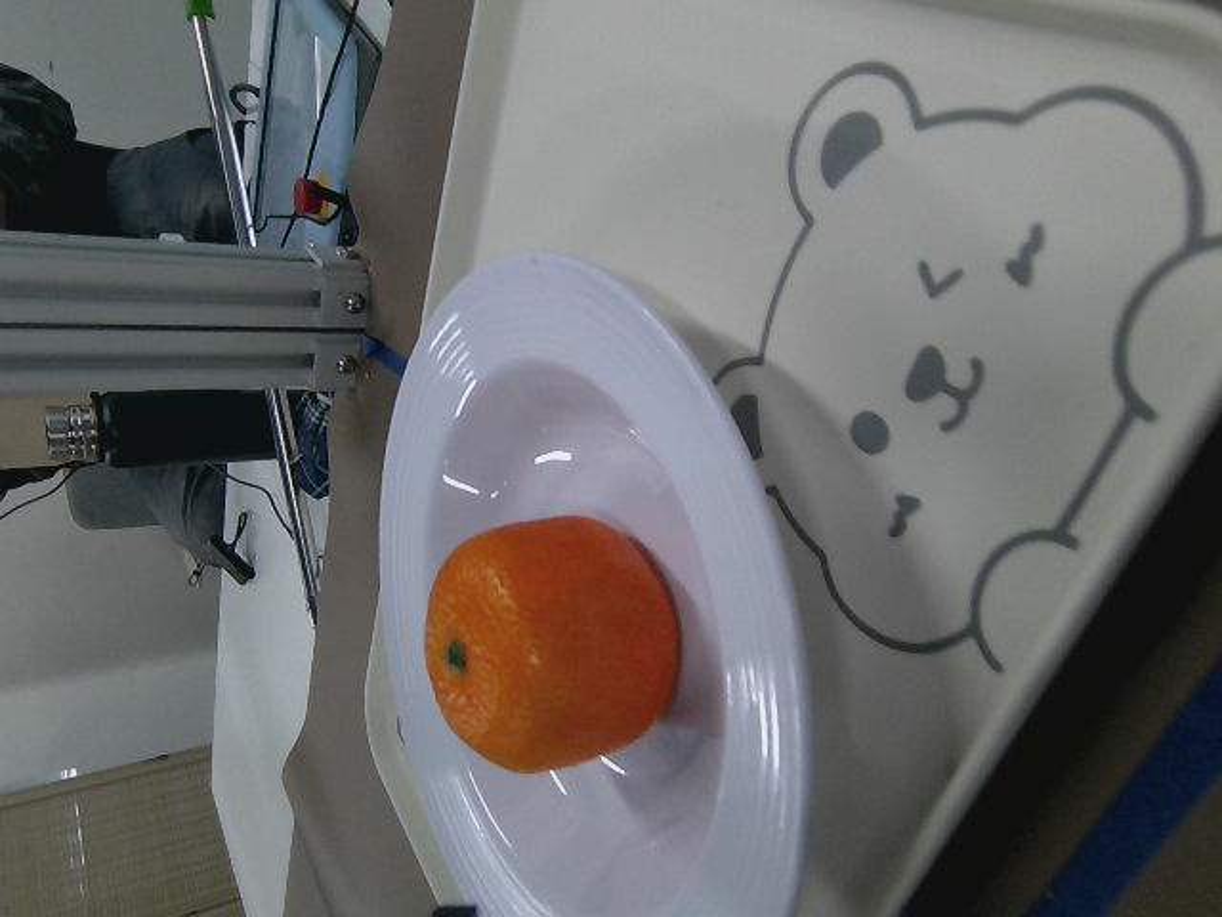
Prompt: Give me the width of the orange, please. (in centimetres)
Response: My estimate is 6.9 centimetres.

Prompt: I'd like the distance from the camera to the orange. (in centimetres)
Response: It's roughly 22.4 centimetres from the lens.

